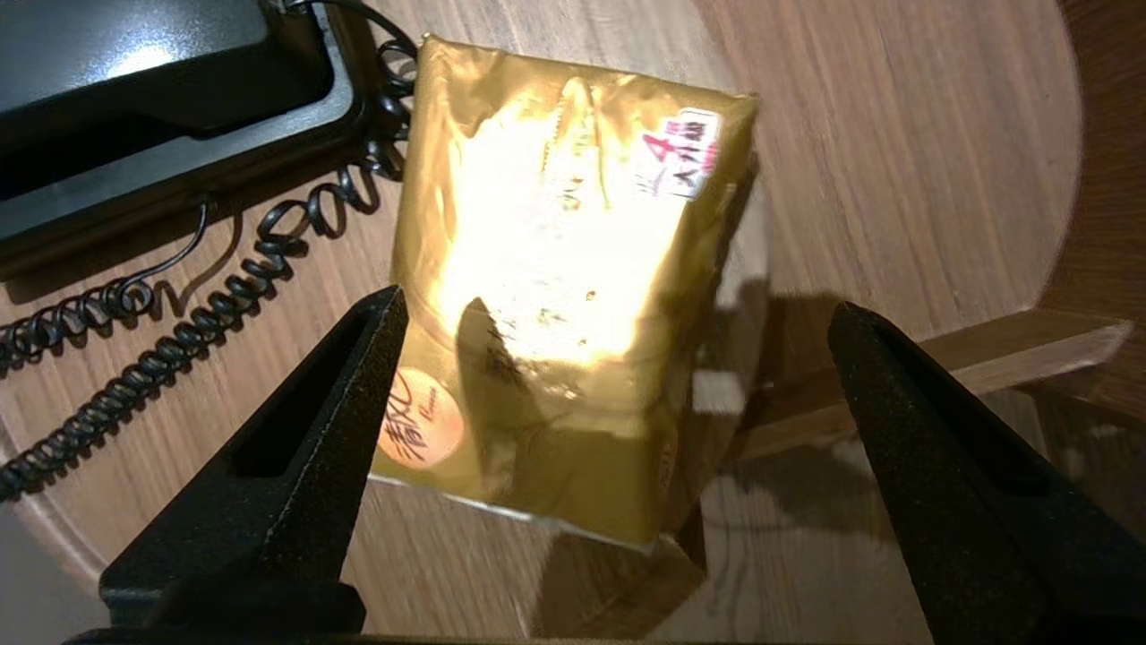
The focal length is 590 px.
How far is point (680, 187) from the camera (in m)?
0.152
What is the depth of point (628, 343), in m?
0.158
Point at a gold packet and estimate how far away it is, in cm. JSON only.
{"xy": [575, 159], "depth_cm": 15.6}
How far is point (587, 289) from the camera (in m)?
0.159
